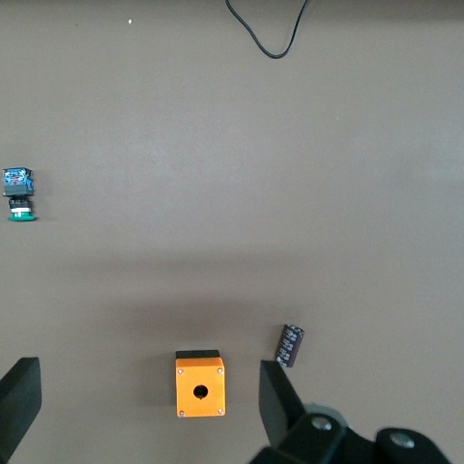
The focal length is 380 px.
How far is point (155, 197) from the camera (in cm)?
58.9
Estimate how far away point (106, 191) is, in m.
0.59
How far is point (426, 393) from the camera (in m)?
0.63
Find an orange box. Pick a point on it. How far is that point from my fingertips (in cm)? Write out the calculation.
Where the fingertips would meet: at (153, 369), depth ≈ 16.4 cm
Orange box: at (200, 369), depth ≈ 55.4 cm
Forward = object depth − fingertip depth = 55.4 − 16.4 = 39.0 cm
Right of the fingertips ≈ 4.4 cm
Down from the fingertips ≈ 14.2 cm
Straight-line distance = √(forward² + right² + down²) = √(39.0² + 4.4² + 14.2²) = 41.7 cm
